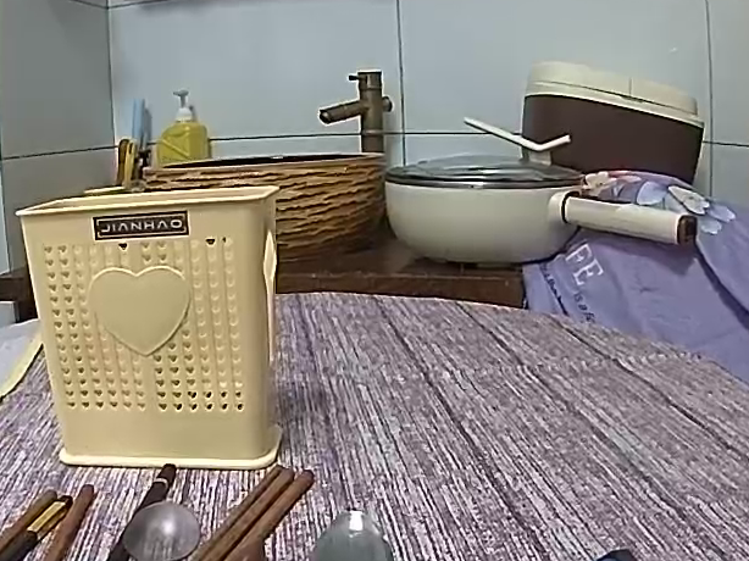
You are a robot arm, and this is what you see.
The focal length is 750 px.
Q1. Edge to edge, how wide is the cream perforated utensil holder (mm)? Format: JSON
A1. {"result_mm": 134}

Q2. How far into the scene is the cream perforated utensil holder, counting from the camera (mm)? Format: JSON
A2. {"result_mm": 402}

